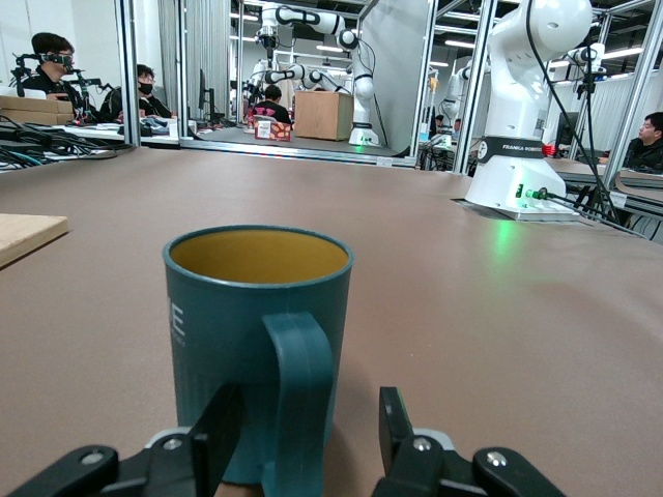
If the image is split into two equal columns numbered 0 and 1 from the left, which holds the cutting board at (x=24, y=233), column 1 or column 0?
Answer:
Column 0.
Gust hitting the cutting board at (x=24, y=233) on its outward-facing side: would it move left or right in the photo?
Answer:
Right.
